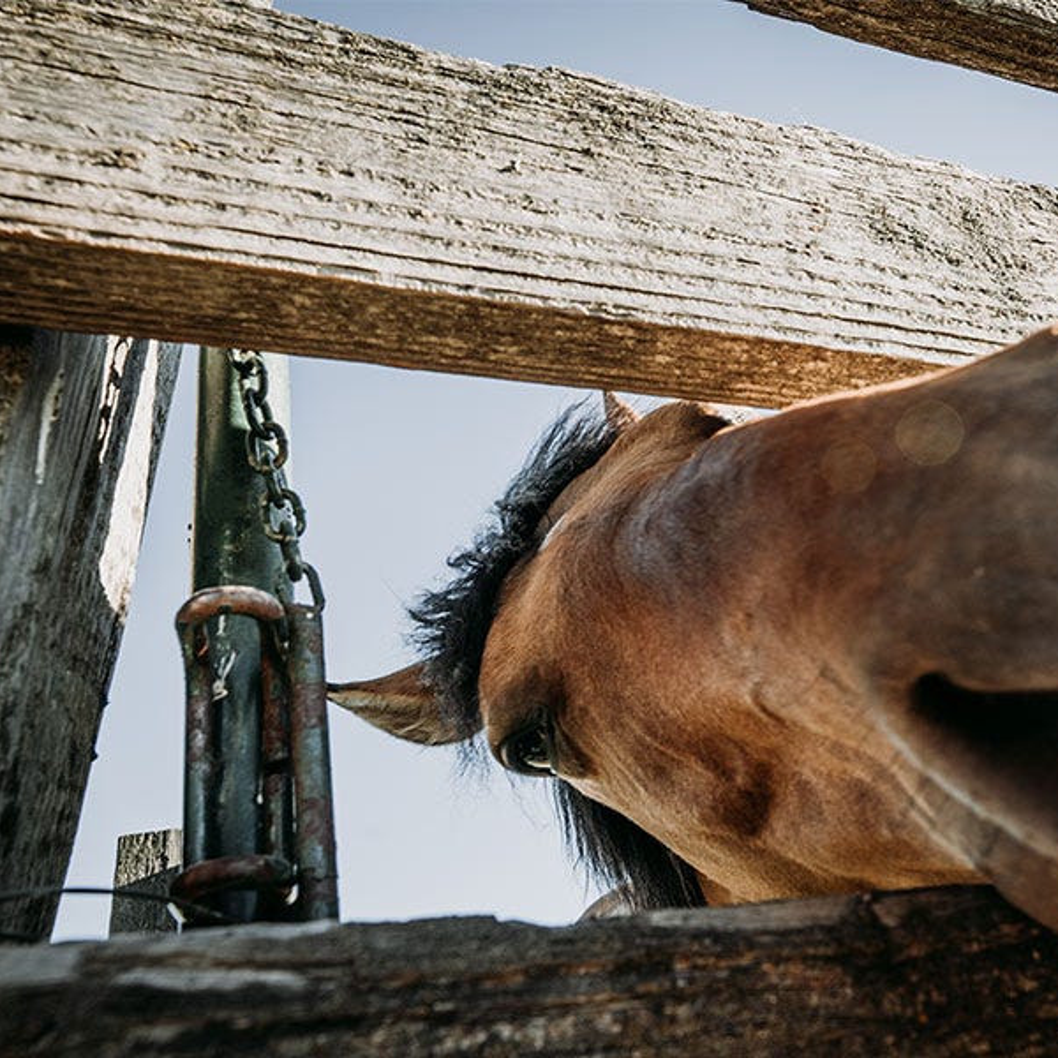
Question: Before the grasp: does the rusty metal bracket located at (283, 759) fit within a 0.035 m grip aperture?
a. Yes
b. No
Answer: b

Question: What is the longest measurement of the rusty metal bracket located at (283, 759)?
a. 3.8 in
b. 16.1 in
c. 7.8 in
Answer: c

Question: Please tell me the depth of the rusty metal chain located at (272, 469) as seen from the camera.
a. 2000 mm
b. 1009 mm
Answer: b

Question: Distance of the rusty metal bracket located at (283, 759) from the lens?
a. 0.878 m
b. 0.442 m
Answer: a

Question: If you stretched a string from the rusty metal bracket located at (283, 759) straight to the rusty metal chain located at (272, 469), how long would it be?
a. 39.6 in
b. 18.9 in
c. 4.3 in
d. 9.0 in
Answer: d

